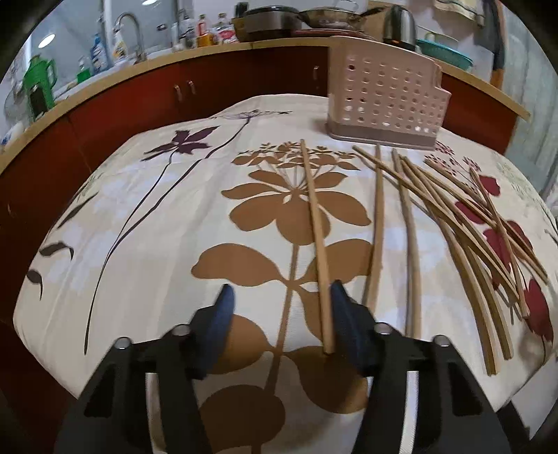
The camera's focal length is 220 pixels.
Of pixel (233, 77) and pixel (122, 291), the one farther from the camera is pixel (233, 77).
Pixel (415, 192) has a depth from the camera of 182mm.
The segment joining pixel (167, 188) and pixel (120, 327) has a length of 152mm.
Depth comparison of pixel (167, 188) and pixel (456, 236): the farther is pixel (167, 188).
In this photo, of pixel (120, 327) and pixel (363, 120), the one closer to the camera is pixel (120, 327).
